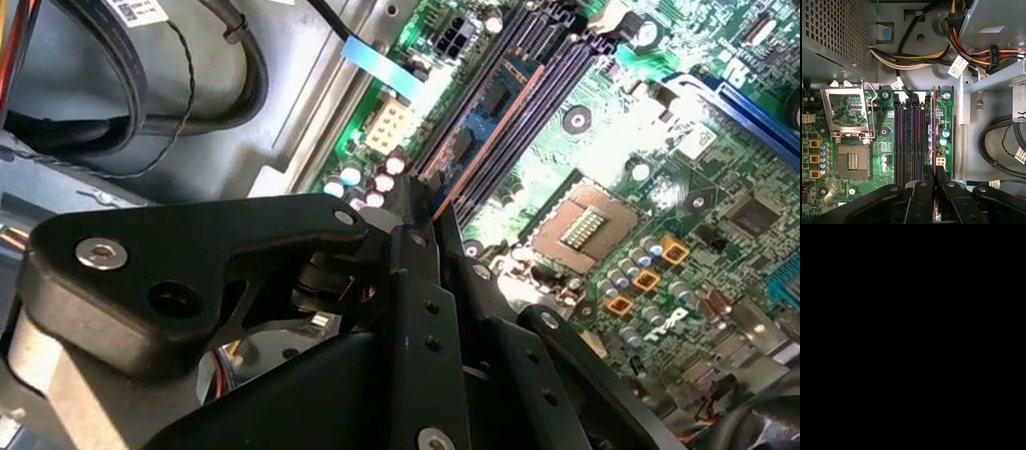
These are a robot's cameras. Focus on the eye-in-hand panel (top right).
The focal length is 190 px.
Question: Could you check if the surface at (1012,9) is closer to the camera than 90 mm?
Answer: No.

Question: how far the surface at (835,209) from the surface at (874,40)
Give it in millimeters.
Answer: 185

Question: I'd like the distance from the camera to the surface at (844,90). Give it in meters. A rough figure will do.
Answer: 0.20

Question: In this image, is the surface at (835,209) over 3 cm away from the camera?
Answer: Yes.

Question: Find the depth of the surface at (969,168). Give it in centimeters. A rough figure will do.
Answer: 23

